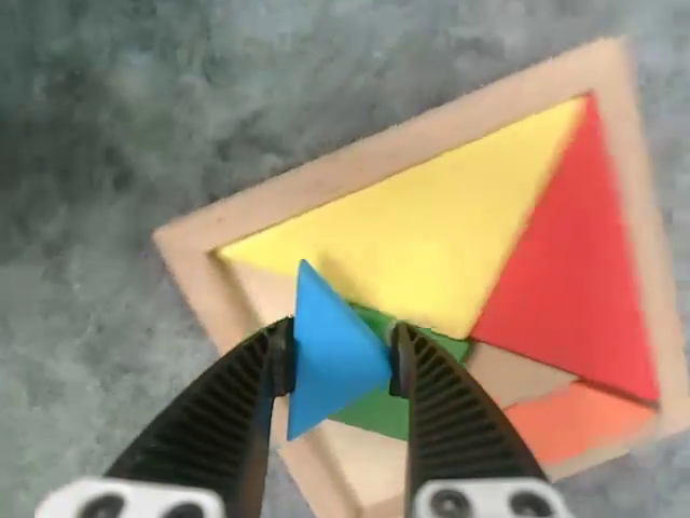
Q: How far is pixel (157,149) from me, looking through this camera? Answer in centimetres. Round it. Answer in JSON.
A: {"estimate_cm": 12}
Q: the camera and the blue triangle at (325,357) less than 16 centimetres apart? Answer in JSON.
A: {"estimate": true}
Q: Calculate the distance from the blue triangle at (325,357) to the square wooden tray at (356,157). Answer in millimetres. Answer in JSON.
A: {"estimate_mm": 49}
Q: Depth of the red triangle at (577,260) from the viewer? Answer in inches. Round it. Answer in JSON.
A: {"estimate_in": 5}
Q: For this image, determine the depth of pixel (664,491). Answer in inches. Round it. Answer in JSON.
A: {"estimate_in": 7}
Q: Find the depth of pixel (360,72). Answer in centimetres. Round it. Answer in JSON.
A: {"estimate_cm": 12}
